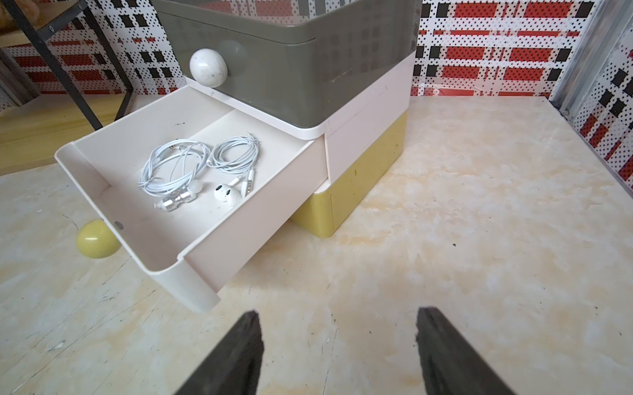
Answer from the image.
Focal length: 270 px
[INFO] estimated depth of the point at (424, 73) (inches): 19.8
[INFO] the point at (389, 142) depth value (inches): 13.4
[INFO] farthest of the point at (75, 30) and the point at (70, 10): point at (75, 30)
